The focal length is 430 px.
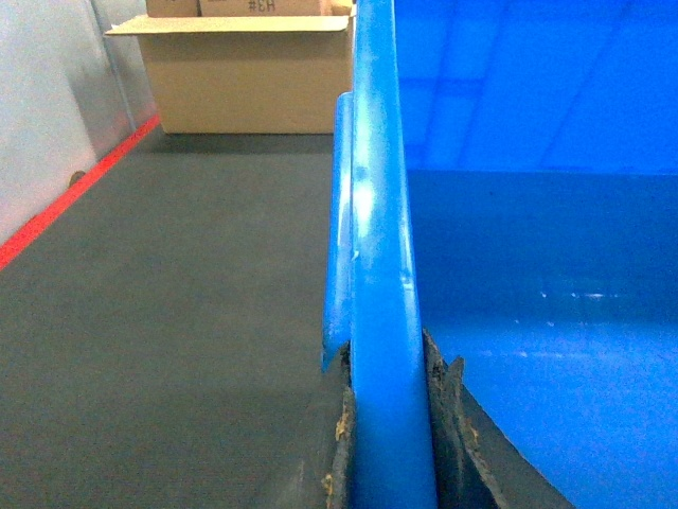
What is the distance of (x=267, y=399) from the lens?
41.8 centimetres

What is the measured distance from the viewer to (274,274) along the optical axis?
58.4 centimetres

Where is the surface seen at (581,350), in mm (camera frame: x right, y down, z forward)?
(139, 53, 258)

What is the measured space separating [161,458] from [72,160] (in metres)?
0.717

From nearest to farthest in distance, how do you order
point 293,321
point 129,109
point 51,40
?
1. point 293,321
2. point 51,40
3. point 129,109

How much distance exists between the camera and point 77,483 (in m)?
0.356

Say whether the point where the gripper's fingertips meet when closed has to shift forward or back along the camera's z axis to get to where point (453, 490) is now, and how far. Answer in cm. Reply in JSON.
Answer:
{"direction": "back", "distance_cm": 2.7}

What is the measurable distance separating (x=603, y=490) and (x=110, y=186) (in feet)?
2.885

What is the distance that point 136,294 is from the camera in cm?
55.5

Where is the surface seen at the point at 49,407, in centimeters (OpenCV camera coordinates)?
(-29.2, 14.1, 41.5)

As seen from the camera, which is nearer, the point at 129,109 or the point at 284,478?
the point at 284,478

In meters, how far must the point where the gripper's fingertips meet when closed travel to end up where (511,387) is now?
0.173

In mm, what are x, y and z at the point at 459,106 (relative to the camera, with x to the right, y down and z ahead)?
(70, -100, 275)

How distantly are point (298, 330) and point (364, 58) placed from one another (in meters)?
0.385

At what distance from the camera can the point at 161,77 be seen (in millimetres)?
932

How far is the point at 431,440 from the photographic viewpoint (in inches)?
3.31

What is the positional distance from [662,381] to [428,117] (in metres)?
0.213

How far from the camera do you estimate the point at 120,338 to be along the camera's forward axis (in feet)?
1.606

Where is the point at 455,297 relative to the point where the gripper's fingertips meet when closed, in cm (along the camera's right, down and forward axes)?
(5.9, 0.0, 17.7)

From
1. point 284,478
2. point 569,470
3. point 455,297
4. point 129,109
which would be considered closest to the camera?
point 284,478

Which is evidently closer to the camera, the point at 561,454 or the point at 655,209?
the point at 561,454

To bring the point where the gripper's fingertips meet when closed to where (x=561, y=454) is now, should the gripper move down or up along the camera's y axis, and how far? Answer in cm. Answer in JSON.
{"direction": "down", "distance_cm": 7.7}

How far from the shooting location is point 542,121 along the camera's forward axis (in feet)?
0.930

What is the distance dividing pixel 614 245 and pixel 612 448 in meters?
0.139

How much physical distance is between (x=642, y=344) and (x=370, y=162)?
237 mm

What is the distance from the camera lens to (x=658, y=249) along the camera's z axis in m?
0.297
